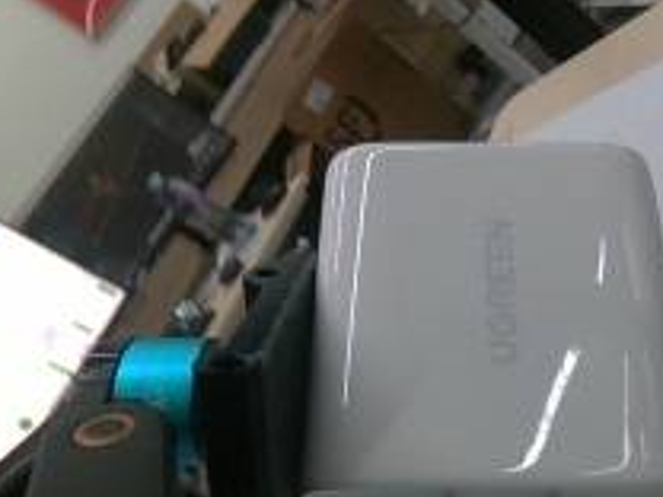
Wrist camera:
(1) Point (36, 151) is how far from the camera? Use meters. Number only.
Solution: 3.16
(2) Estimate how far from the lens point (4, 237) is. Use meters. Number only.
Solution: 1.69
(3) Out of point (247, 4) and point (141, 281), which is closer in?
Solution: point (141, 281)
(4) What's the additional depth of point (62, 122) compared with point (521, 380)? Use meters. Number only.
Solution: 3.13
(5) Check whether the distance from the camera to point (218, 224) exceeds 0.69 m. Answer yes or no.
Solution: Yes
